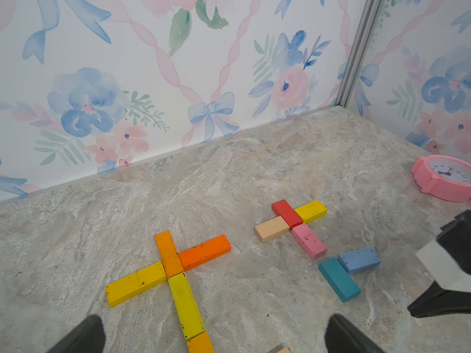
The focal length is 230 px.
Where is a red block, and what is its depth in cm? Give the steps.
Position in the image: (282, 208)
Edge pixels: (276, 202), (297, 225)
Span in pixels = sqrt((297 - 276)^2 + (225 - 202)^2) = 31 px
Real span ≈ 5.9 cm
Depth = focal length * real span / span in pixels = 230 * 5.9 / 31 = 43.8 cm
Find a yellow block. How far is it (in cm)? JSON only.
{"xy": [132, 285], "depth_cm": 36.0}
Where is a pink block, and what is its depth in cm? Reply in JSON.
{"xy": [312, 244], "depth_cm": 40.6}
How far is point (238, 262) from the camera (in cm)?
40.0
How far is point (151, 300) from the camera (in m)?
0.357
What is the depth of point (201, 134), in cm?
67.9
